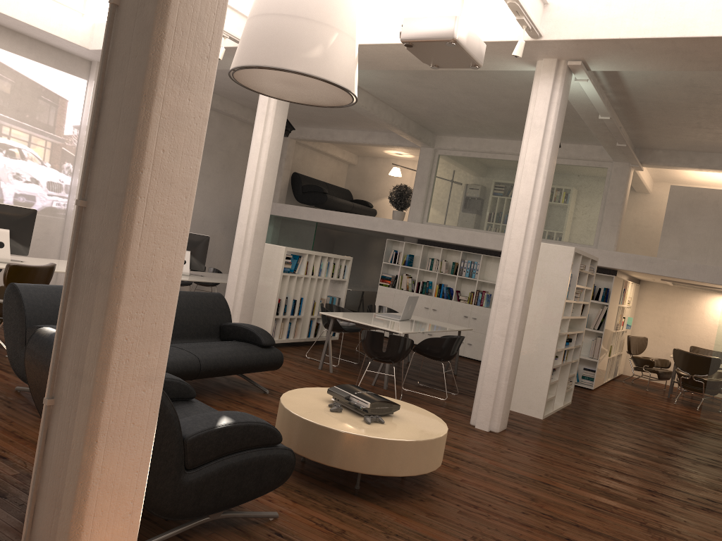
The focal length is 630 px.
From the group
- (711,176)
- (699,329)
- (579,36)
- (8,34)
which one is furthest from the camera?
(699,329)

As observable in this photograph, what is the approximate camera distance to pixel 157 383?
310 centimetres

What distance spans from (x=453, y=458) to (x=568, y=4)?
547cm

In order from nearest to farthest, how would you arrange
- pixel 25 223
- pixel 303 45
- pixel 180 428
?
pixel 180 428 → pixel 303 45 → pixel 25 223

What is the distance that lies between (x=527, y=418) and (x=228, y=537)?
6305 mm

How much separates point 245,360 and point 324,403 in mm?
2029

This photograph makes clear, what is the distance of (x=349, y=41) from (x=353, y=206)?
13373 mm

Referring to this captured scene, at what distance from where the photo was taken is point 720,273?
468 inches

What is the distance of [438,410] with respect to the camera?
9044 millimetres

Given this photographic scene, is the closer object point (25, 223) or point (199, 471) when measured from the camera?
point (199, 471)

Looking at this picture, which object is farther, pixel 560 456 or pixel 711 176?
pixel 711 176

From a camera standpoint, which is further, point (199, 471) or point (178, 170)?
point (199, 471)

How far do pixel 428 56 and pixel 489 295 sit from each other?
31.1 feet

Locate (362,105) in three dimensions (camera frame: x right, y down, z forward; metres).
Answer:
(0.04, -3.41, 12.90)

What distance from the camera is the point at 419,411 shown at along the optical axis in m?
6.37

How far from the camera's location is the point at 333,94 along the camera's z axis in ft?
21.5

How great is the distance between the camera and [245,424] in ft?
13.8

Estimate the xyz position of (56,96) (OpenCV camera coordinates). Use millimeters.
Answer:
(-6158, -3524, 12627)

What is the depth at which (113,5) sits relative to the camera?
2.89m

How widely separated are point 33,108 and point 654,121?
11.8 meters

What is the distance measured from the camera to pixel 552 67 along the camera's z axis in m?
8.19

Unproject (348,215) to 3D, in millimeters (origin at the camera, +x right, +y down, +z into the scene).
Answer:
(-319, -1414, 16185)

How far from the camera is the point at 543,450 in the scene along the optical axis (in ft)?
25.9
